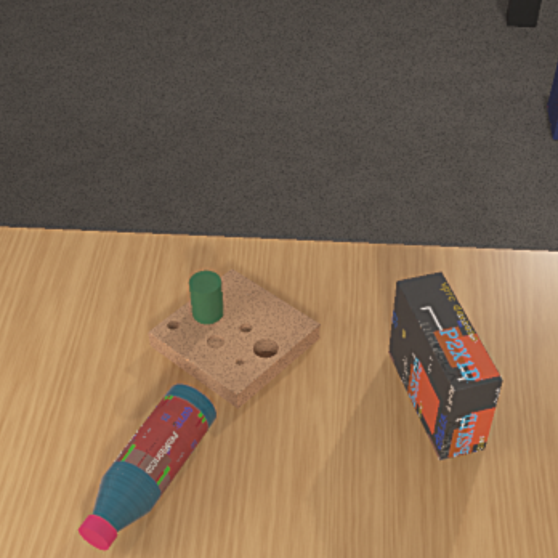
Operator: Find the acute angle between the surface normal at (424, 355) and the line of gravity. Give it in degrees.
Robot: 89
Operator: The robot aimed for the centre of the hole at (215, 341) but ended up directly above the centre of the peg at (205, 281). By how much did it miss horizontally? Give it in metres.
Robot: 0.040
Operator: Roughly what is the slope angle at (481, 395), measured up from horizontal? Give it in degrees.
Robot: 90
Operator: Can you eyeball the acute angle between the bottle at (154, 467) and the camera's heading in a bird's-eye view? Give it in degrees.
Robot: 28
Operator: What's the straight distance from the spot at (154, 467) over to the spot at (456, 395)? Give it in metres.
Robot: 0.259
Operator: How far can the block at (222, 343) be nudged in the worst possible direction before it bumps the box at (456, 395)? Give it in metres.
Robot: 0.070
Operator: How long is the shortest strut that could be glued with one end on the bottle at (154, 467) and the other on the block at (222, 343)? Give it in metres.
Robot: 0.031
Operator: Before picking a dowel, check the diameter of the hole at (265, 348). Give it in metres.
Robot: 0.025
